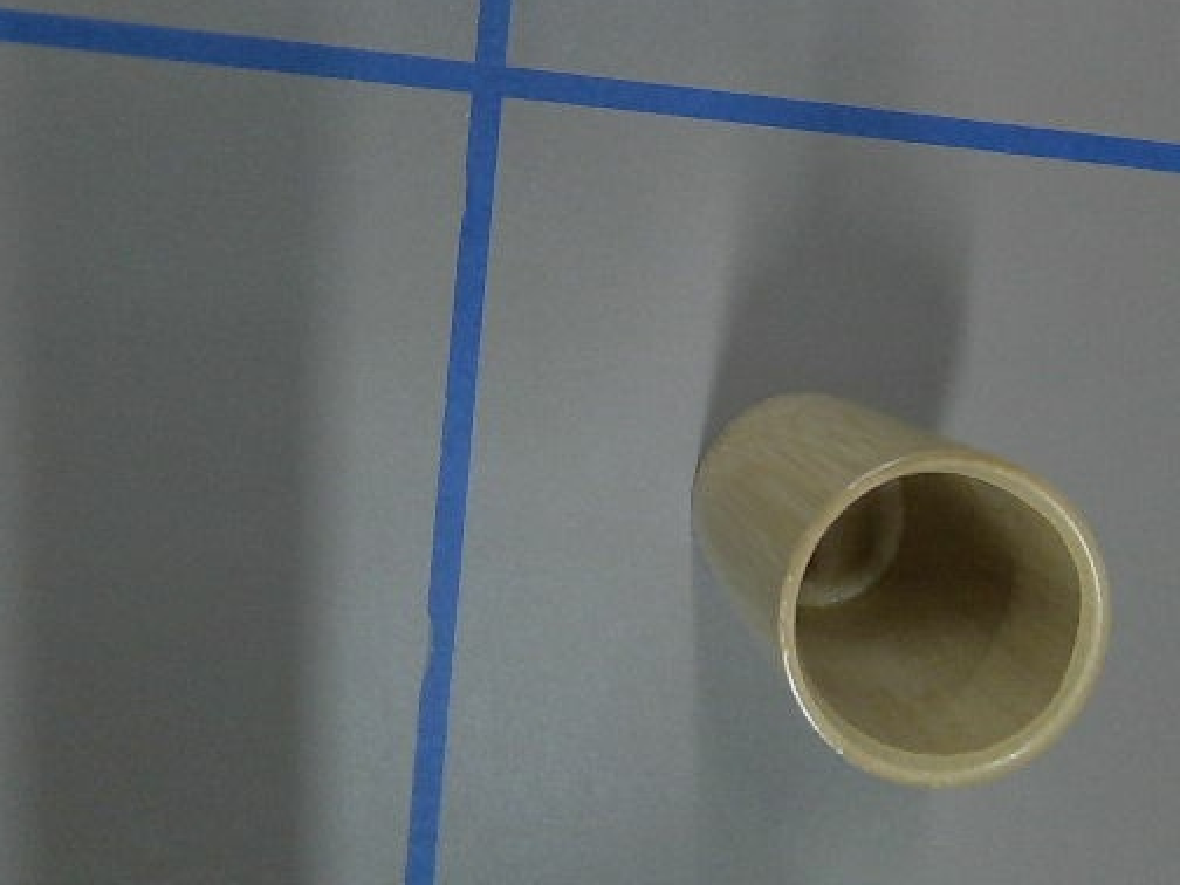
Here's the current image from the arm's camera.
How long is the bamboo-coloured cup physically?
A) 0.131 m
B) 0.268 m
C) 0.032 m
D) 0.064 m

A) 0.131 m

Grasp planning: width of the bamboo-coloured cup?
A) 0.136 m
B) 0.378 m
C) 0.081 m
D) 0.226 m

C) 0.081 m

